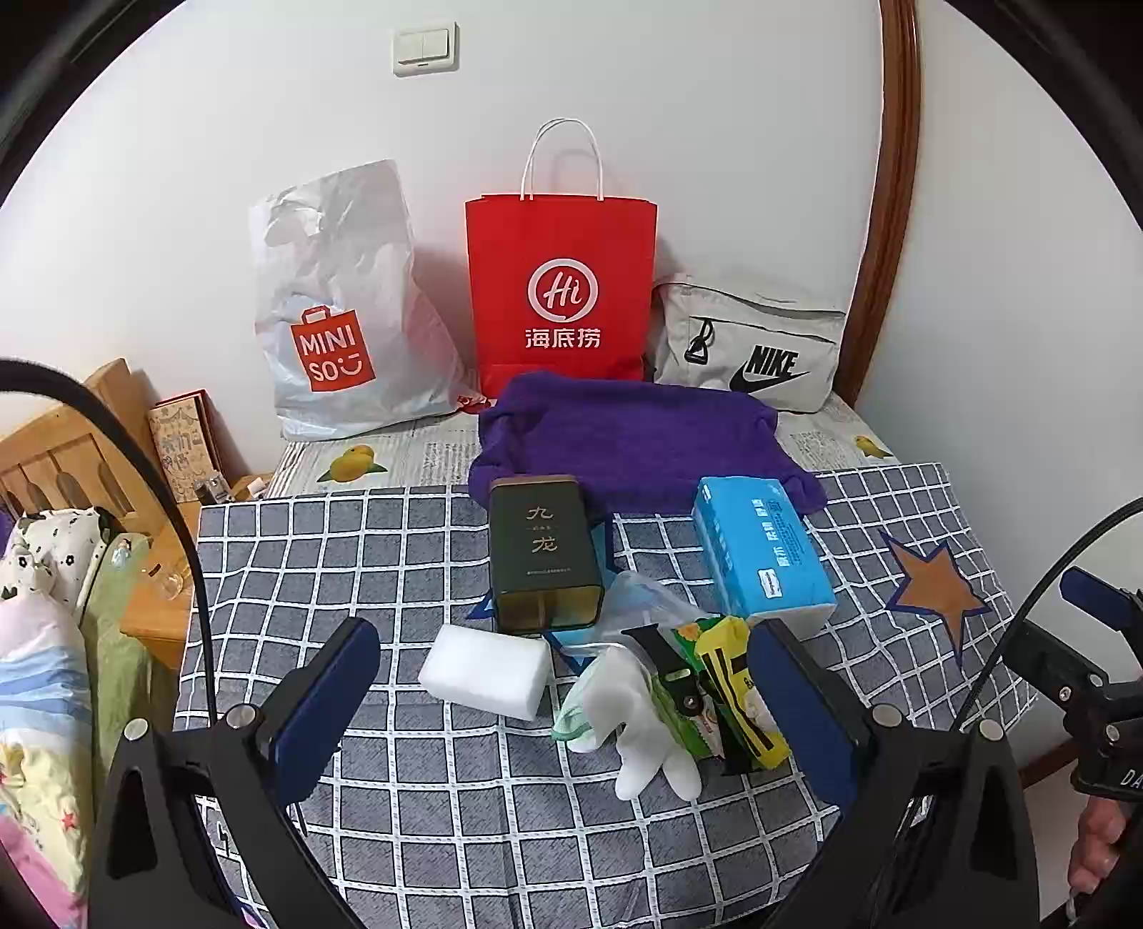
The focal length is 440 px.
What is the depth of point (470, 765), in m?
0.26
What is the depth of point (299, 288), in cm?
36.0
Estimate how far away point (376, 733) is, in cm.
26.6
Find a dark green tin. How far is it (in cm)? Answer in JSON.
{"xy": [544, 554], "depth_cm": 32.6}
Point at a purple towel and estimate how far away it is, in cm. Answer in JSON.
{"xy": [635, 444], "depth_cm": 52.9}
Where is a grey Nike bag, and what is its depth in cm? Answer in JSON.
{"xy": [751, 351], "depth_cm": 56.1}
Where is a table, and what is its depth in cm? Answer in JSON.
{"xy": [285, 542], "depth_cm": 38.6}
